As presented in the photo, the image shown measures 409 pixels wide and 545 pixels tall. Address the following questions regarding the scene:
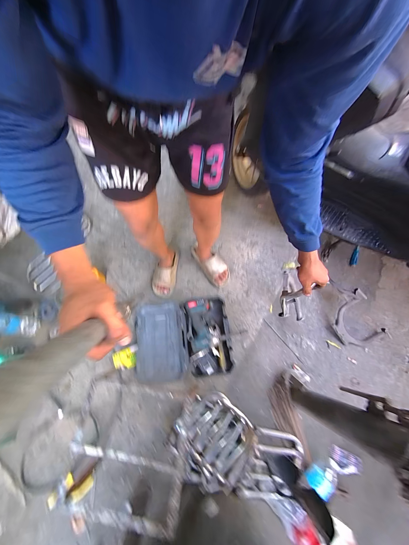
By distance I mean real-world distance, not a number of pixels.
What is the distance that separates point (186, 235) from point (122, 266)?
43.1 cm

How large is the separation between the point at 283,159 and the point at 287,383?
2.974 feet

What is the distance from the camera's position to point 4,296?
46.65 inches

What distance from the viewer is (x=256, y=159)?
833 millimetres

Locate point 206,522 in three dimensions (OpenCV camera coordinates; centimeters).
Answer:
(0.7, 83.3, 69.3)

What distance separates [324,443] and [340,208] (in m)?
1.07

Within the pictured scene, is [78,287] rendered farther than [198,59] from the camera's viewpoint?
Yes

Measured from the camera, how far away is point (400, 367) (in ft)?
3.28

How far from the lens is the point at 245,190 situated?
50.43 inches

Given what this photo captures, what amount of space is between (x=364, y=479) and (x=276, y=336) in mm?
668

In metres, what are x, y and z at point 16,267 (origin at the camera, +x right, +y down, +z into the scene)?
(-1.165, -0.031, 1.292)

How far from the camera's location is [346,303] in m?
1.02

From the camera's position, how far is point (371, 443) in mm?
449

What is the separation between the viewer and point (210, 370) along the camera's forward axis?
3.142ft

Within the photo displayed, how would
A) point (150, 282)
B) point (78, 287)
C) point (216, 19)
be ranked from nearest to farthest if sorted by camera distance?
point (216, 19) < point (78, 287) < point (150, 282)

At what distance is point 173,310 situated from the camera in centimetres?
109.0

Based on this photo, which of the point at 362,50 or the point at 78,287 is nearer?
the point at 362,50

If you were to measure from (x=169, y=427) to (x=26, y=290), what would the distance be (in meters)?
1.15

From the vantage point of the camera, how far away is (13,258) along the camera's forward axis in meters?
1.29

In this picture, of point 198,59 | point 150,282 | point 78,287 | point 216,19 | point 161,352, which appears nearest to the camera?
point 216,19

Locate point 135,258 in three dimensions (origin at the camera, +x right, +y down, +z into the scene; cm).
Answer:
(-41.5, -8.4, 125.2)

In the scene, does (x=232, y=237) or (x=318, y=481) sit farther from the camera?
(x=232, y=237)

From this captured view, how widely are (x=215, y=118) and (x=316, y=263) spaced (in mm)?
421
